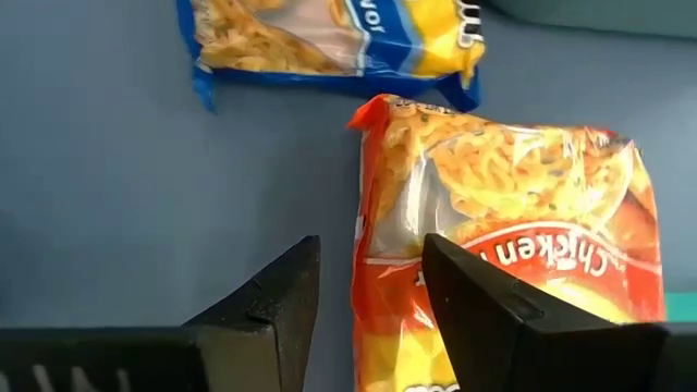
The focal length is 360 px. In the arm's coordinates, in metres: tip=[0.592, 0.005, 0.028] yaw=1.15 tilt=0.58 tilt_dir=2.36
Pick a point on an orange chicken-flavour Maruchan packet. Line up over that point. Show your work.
Orange chicken-flavour Maruchan packet: at (512, 240)
Spot straight below the gripper: (381, 255)
Error right in the image ≈ 0.039 m
Error up in the image ≈ 0.004 m
Image right, in the arm's axes = (cos(yaw), sin(yaw)) = (cos(1.15), sin(1.15)) = (0.408, 0.913)
Image up, in the arm's axes = (-sin(yaw), cos(yaw)) = (-0.913, 0.408)
Move = error right × image right + error up × image up = 0.039 × (0.408, 0.913) + 0.004 × (-0.913, 0.408) = (0.012, 0.037) m
Goal = tip + move = (0.592, 0.005) + (0.012, 0.037) = (0.604, 0.042) m
Length of the move = √(0.012² + 0.037²) = 0.039 m
Lined up before the move (within 0.02 m)? 0.039 ≥ 0.02, so no
